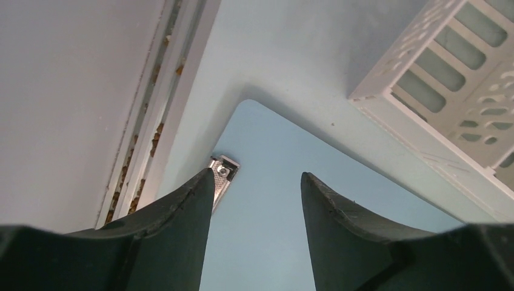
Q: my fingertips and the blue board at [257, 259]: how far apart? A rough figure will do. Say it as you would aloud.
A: one hundred sixty millimetres
